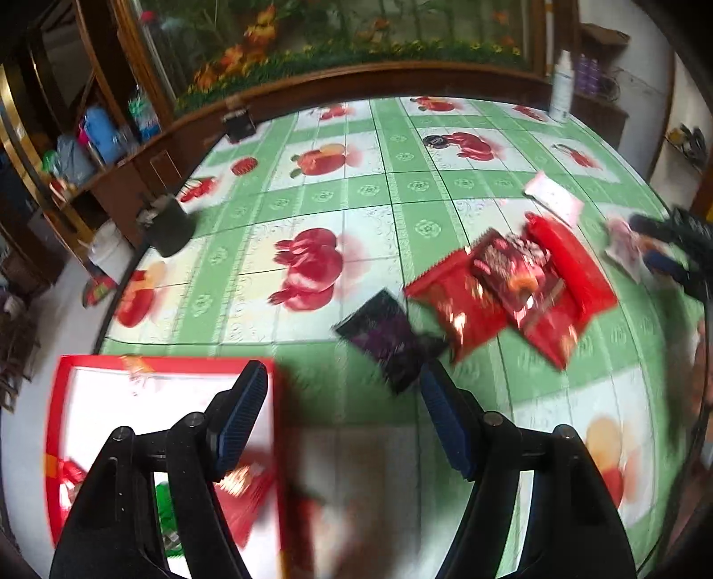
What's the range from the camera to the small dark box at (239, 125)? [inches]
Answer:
around 16.8 inches
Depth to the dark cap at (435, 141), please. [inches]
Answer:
around 12.4 inches
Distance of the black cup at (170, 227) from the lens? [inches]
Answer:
around 10.1 inches
